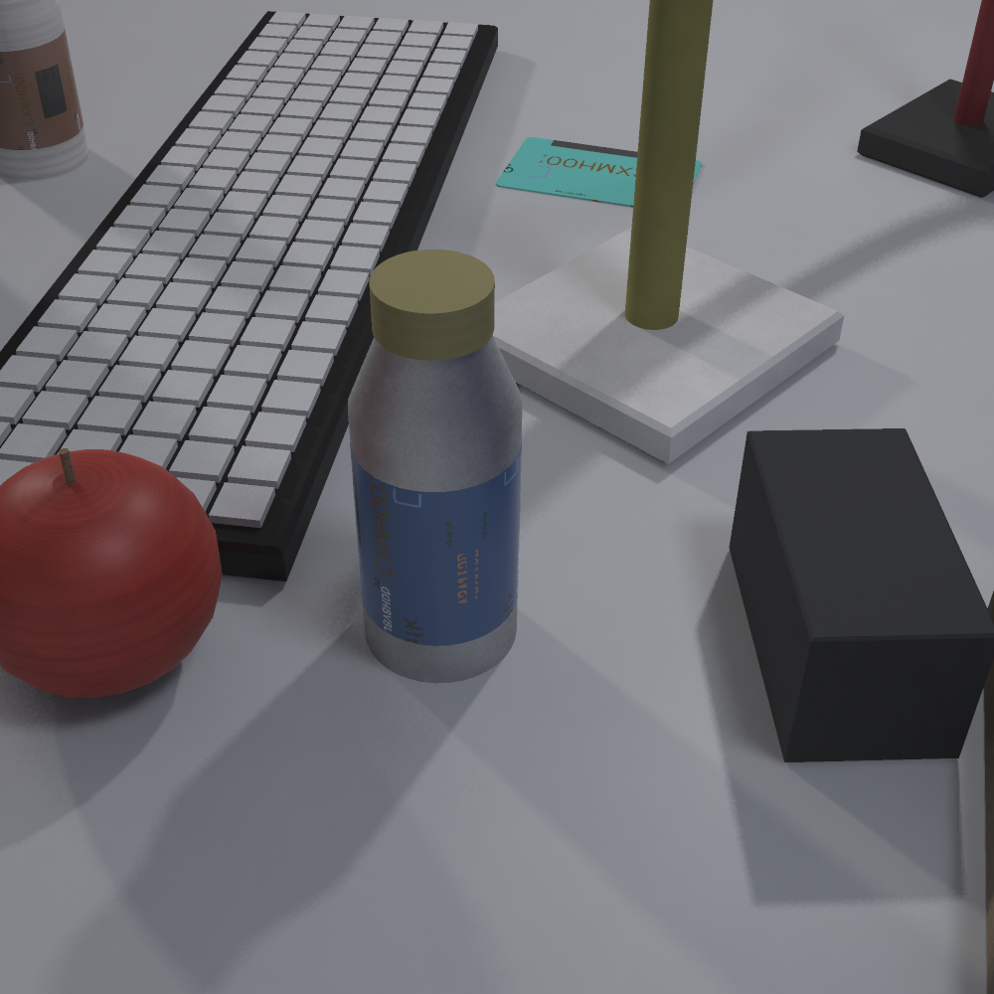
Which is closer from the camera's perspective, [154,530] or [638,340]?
[154,530]

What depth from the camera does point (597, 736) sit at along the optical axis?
0.366 meters

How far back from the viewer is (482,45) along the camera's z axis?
71.0 cm

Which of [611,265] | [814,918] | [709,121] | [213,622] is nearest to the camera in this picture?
[814,918]

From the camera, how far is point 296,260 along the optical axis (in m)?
0.529

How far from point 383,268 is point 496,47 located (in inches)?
17.74

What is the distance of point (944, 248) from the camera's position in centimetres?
57.5

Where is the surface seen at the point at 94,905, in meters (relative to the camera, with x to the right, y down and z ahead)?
(-0.096, 0.098, 0.324)

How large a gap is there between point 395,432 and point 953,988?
0.183 metres

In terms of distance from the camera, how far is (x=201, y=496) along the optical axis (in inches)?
16.40

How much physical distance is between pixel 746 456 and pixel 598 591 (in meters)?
0.060

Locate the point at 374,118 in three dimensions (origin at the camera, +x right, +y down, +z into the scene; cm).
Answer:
(-5.7, -17.6, 63.1)

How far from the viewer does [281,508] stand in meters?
0.417

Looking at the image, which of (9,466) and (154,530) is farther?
(9,466)

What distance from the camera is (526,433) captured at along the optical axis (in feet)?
1.546

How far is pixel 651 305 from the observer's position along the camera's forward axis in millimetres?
490

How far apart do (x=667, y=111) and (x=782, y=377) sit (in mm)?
107
